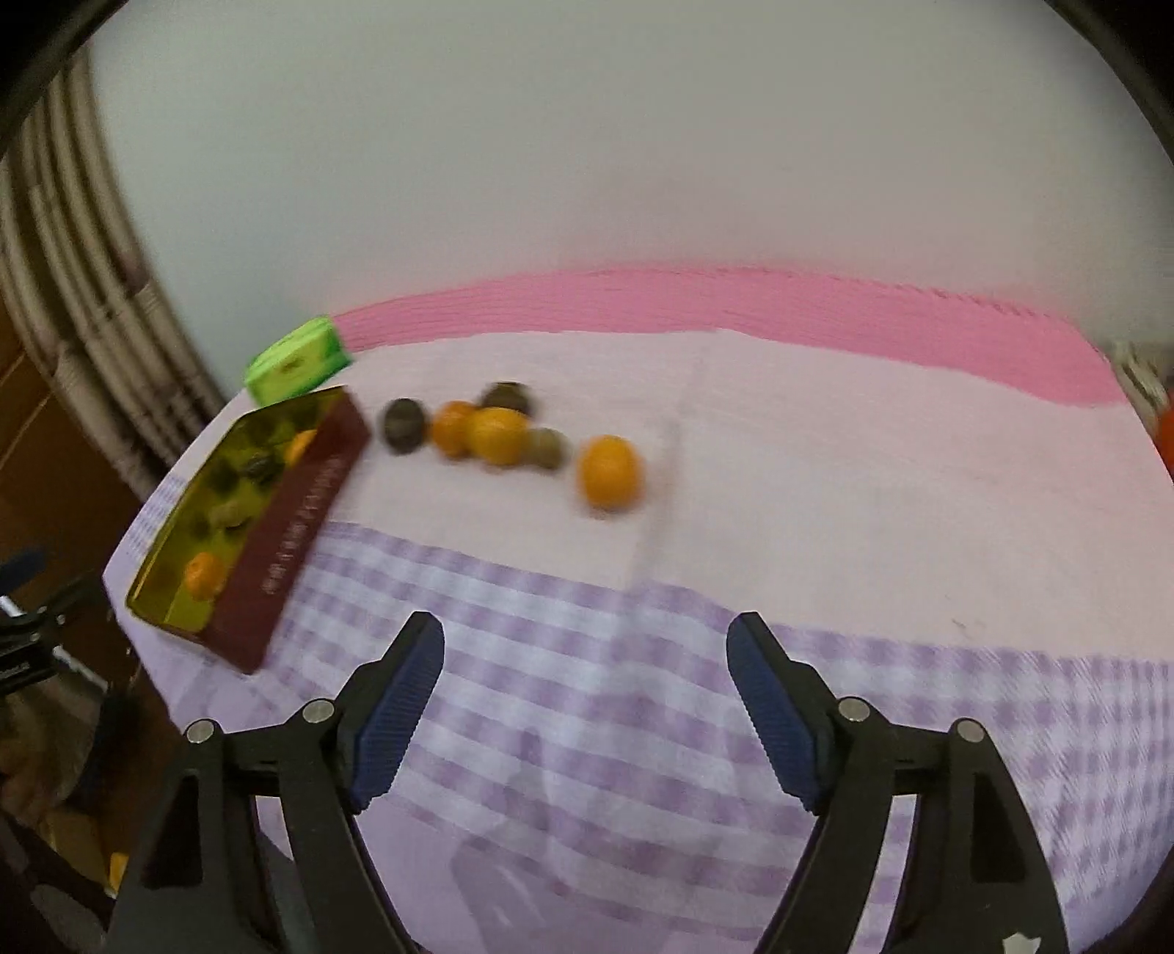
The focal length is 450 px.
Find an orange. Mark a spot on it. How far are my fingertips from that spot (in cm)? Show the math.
Where the fingertips would meet: at (584, 625), depth ≈ 12.9 cm
Orange: at (609, 461), depth ≈ 23.2 cm
Ahead = object depth − fingertip depth = 23.2 − 12.9 = 10.3 cm
Right of the fingertips ≈ 1.4 cm
Down from the fingertips ≈ -5.6 cm
Straight-line distance = √(ahead² + right² + down²) = √(10.3² + 1.4² + (-5.6)²) = 11.8 cm
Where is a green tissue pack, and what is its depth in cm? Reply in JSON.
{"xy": [312, 352], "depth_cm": 44.6}
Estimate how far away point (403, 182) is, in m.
0.46
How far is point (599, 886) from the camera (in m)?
0.12
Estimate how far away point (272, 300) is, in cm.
68.8
